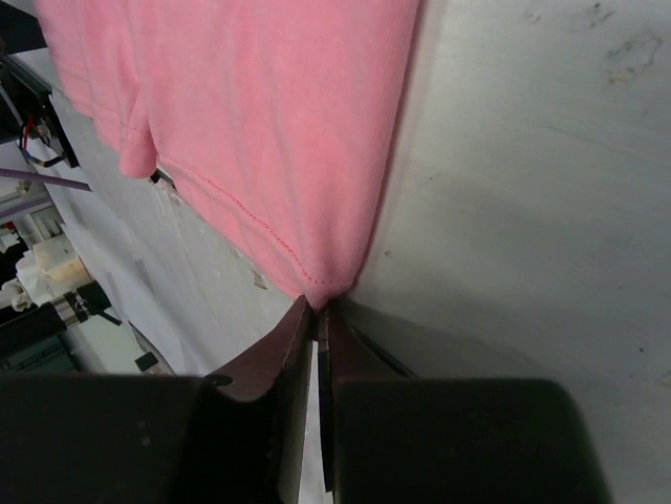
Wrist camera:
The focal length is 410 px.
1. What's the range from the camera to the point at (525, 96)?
2.6 in.
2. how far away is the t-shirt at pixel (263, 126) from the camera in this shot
4.5 in.
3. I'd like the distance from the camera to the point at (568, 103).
2.4 in.
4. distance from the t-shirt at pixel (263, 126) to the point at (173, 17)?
1.8 in.
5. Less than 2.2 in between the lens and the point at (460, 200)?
No.
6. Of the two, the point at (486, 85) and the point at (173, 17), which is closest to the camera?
The point at (486, 85).
